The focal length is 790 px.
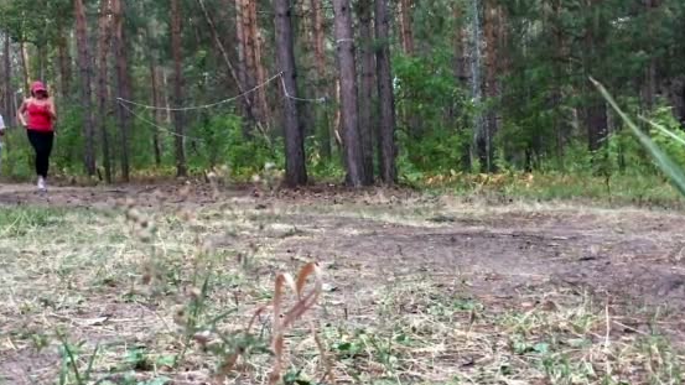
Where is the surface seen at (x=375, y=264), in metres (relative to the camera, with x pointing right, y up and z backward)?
(0.19, -0.41, -4.53)

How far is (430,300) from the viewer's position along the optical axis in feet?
11.0

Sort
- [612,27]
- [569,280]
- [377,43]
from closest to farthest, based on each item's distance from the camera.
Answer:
[569,280], [377,43], [612,27]

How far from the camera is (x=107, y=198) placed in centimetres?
1015

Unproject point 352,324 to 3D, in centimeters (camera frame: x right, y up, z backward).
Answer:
(4, -49, -291)

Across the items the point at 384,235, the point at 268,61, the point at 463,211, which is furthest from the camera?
the point at 268,61

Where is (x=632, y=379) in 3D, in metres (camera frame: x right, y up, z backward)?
(0.81, -0.52, -2.19)

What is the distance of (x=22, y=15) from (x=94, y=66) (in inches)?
557

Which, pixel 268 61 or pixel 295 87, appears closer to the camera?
pixel 295 87

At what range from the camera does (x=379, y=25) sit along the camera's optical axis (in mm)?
13902

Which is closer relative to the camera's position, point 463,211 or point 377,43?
point 463,211

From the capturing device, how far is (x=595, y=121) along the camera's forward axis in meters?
18.4

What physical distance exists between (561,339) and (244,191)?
9514 mm

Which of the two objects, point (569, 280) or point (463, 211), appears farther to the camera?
point (463, 211)

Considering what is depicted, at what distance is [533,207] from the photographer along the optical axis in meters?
8.43

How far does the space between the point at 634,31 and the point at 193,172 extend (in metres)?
9.88

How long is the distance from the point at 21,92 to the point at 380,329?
157ft

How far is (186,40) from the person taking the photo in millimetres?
28942

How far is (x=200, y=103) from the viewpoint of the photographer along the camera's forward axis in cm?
3139

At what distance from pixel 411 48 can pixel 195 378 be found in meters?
22.0

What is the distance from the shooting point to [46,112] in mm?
10863

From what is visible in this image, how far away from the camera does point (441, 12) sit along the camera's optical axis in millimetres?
19978

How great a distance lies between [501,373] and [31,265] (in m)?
3.00
